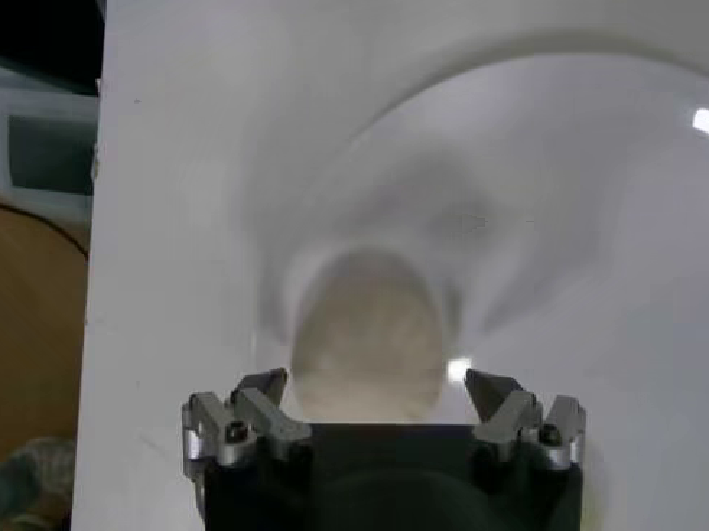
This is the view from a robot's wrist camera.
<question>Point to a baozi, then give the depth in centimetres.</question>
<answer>368,335, 26 centimetres</answer>
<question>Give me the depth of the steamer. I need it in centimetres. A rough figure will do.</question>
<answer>Not visible</answer>
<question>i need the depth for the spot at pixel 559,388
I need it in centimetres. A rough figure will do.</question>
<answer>26 centimetres</answer>
